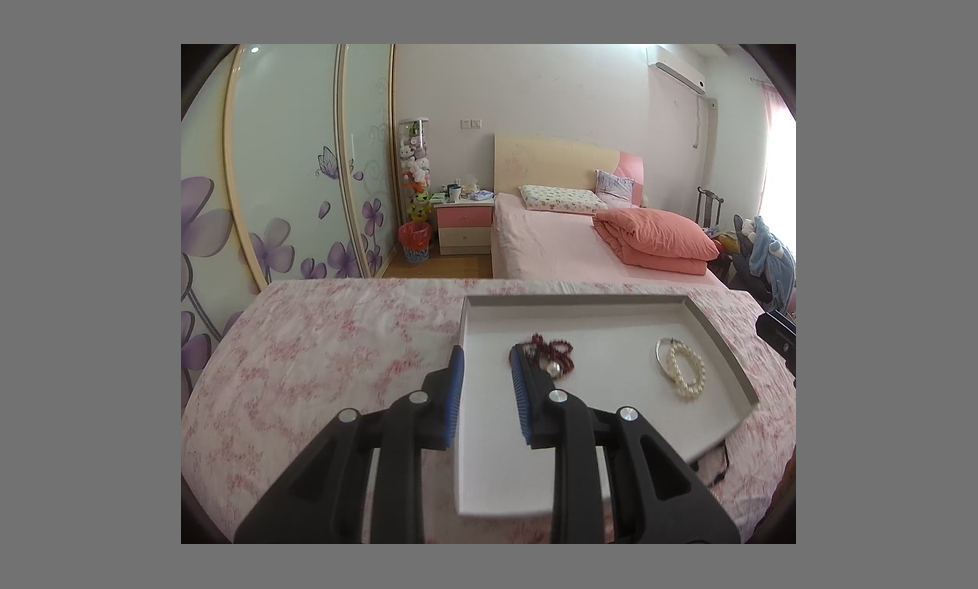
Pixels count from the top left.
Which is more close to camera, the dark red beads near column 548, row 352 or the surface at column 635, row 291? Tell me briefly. The dark red beads near column 548, row 352 is nearer.
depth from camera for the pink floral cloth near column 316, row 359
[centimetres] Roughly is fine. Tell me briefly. The camera is 21 cm from the pink floral cloth near column 316, row 359.
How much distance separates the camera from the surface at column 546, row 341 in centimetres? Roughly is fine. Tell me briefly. The camera is 24 cm from the surface at column 546, row 341.
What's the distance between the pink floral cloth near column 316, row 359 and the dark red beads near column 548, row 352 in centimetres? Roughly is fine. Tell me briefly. Looks like 25 cm.
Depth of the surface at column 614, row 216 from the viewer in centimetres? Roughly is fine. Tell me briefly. Estimated at 114 cm.
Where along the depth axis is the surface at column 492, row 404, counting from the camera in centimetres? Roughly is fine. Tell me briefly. 18 cm or so.
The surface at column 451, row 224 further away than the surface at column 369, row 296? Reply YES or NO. YES
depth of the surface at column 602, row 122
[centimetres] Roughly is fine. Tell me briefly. Roughly 157 cm.
